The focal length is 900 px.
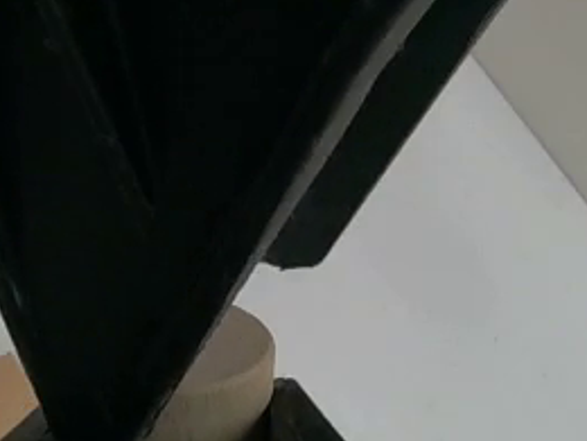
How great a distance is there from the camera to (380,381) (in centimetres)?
45.8

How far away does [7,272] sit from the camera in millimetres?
104

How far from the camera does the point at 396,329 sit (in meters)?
0.48

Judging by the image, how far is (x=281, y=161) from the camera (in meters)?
0.09

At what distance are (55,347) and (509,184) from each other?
1.658 feet

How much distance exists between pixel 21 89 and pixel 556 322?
0.48m

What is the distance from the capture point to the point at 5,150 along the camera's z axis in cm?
9.8

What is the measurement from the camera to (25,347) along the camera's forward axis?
0.357ft

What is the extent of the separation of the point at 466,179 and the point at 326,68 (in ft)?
1.62

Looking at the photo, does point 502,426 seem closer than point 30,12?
No

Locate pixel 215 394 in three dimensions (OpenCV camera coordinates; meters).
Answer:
(-0.011, 0.024, 0.124)

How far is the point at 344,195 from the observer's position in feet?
0.58

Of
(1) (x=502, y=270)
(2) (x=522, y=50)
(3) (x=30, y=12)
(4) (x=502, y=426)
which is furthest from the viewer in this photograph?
(2) (x=522, y=50)

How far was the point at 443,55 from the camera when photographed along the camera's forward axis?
0.532ft

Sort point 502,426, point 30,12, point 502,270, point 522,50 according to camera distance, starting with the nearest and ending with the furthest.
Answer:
1. point 30,12
2. point 502,426
3. point 502,270
4. point 522,50

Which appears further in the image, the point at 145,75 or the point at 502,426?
the point at 502,426

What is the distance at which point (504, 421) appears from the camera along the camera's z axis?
0.48m

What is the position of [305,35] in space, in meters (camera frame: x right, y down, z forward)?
(0.001, -0.017, 0.086)

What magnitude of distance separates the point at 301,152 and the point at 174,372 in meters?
0.03

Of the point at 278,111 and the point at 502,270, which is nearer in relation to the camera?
the point at 278,111

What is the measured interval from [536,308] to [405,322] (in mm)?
95

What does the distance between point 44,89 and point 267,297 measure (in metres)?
0.36

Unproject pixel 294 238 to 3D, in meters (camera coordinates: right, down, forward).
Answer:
(0.000, 0.004, 0.182)
